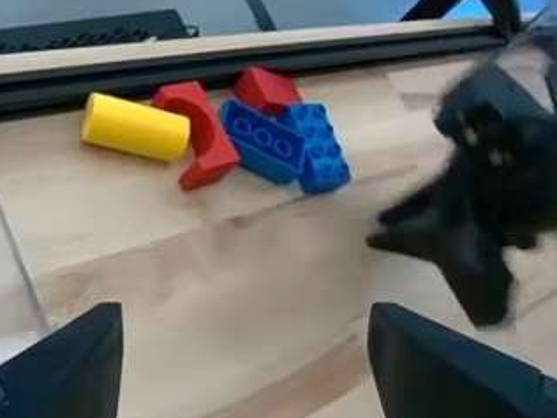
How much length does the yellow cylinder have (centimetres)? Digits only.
6.2

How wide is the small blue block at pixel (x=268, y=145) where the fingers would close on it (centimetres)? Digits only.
3.8

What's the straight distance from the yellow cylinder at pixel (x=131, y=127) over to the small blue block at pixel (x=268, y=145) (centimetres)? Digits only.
9.8

